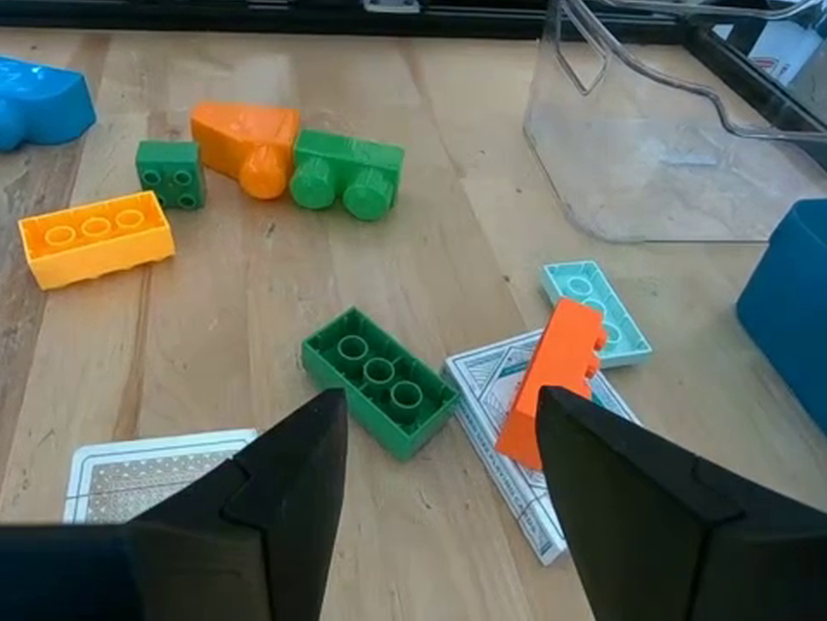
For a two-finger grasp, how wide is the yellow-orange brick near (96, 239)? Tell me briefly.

1.4in wide.

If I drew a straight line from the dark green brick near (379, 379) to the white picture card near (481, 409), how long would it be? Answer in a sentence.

I get 1.8in.

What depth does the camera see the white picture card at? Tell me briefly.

9.2in, roughly.

